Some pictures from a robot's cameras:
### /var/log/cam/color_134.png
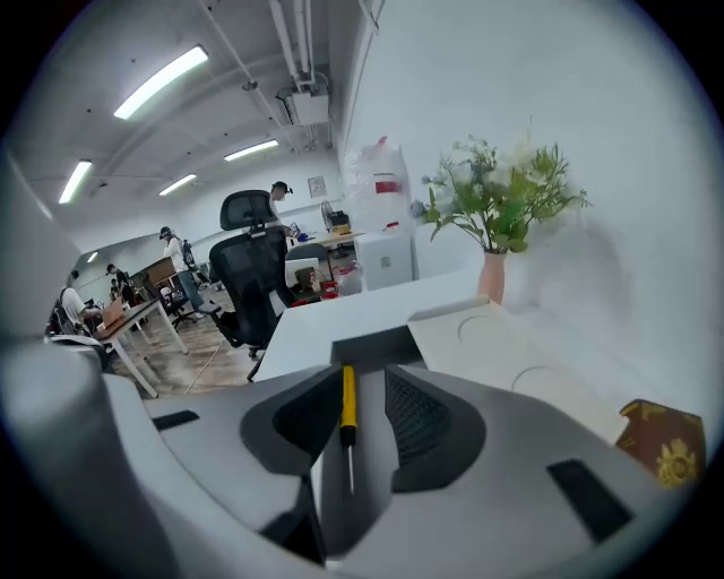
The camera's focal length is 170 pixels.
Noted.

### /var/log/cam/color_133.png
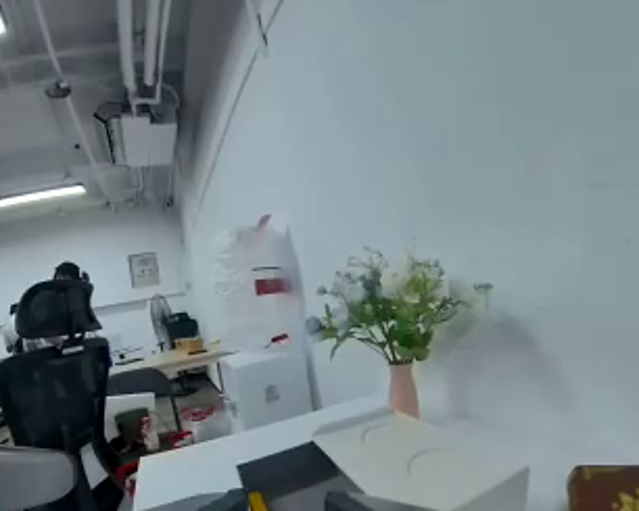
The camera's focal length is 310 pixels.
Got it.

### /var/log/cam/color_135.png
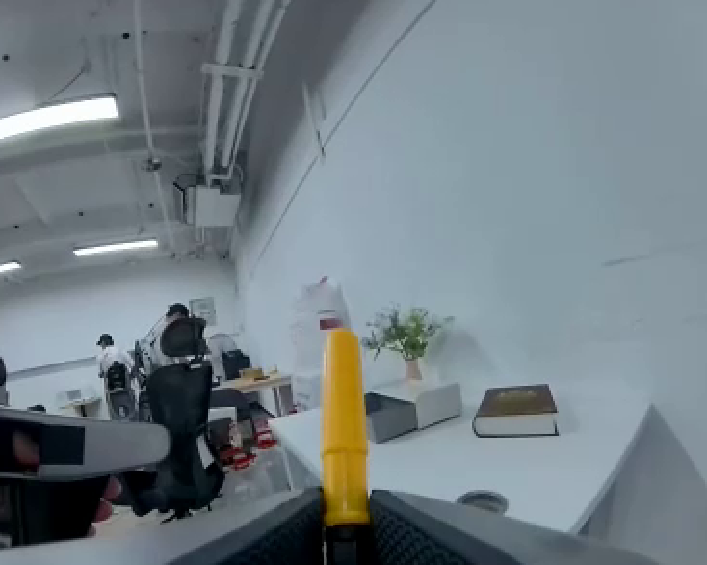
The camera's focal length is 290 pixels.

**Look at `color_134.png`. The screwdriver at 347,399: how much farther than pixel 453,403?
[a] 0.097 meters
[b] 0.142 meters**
b

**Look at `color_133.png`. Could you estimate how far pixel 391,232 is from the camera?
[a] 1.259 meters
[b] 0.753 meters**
b

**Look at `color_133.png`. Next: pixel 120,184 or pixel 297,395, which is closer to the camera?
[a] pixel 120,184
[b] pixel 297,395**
b

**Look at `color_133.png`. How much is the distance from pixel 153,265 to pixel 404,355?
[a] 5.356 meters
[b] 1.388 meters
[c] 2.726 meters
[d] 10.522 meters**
a

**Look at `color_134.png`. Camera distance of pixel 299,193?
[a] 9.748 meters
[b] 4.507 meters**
b

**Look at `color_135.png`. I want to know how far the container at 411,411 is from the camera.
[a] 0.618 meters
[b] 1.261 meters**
a

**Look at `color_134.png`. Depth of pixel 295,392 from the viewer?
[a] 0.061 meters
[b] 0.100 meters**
a

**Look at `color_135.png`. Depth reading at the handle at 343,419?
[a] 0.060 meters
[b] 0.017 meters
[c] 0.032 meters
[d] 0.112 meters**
d

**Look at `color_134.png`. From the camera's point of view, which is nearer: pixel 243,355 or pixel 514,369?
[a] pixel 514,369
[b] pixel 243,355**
a

